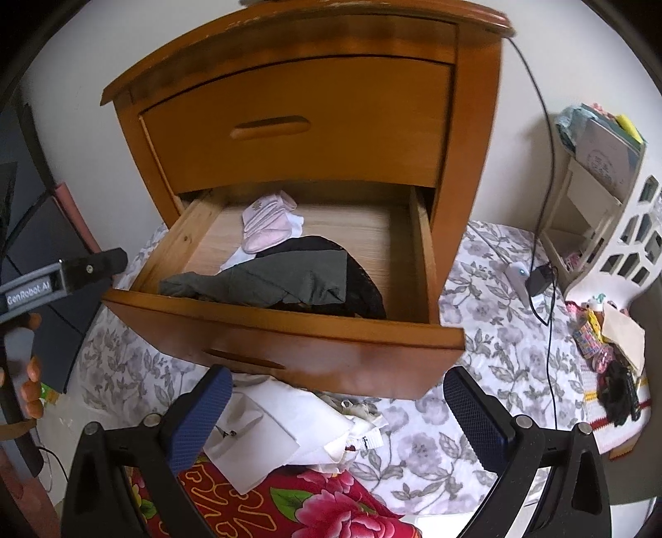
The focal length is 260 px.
Looking at this photo, is the spot at pixel (141, 353) or the spot at pixel (401, 117) farther from where the picture was taken? Reply in plain English.
=> The spot at pixel (141, 353) is further away.
Could you tell me how far apart the spot at pixel (370, 380) and the spot at pixel (394, 182) really are? Reply in plain English.
=> They're about 214 mm apart.
i need the depth for the spot at pixel (295, 367)
Reply in plain English.
=> The depth is 223 mm.
Find the depth of the spot at pixel (212, 312). Reply in plain English.
=> Estimated at 181 mm.
How far is the spot at pixel (295, 367) to the spot at pixel (141, 353)? Reply in plain English.
=> ~477 mm
